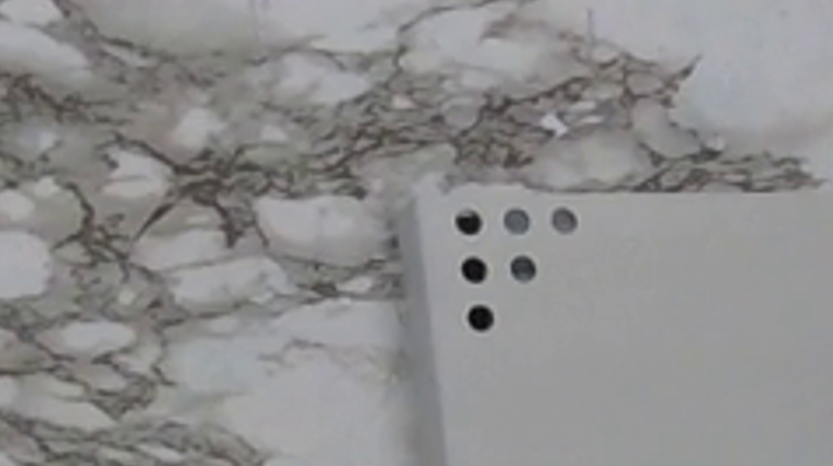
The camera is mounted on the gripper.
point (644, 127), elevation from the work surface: 0.000 m
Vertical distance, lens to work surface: 0.392 m
